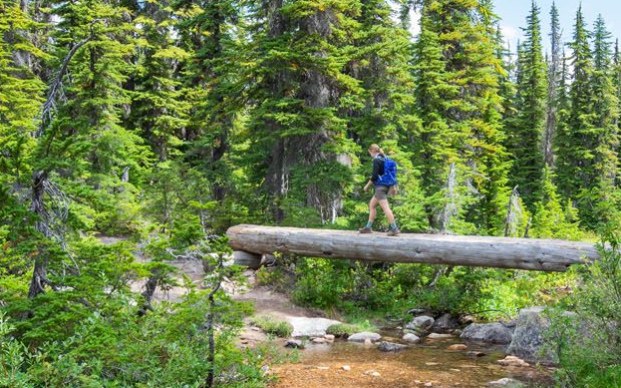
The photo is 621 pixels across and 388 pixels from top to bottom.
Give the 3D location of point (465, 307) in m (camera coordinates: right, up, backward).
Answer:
(4.12, -2.94, -15.76)

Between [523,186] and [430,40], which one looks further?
[523,186]

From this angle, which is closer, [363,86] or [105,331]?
[105,331]

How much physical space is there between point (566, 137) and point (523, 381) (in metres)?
38.3

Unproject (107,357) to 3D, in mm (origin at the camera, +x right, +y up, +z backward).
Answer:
(-2040, -1684, -6725)

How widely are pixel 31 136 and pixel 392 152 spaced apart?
13168mm

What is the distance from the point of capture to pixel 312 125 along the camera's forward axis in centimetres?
1875

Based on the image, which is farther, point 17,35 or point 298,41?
point 17,35

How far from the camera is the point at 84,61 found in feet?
53.3

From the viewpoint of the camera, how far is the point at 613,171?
42.9 m

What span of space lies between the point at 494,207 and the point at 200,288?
16.4m

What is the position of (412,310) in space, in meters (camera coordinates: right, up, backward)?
(2.85, -3.15, -16.61)

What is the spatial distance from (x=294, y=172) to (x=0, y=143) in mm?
9086

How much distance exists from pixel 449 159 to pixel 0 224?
16.5 m

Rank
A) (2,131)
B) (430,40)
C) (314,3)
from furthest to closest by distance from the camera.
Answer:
(430,40) → (314,3) → (2,131)

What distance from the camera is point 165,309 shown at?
751 cm

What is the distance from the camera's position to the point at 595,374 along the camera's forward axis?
28.9 ft

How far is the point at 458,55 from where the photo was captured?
23521 mm

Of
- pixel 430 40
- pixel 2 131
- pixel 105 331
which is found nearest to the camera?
pixel 105 331

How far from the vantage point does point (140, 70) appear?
928 inches

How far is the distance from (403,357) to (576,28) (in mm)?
54286

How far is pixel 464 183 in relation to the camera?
2111cm

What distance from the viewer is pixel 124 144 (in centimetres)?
1239
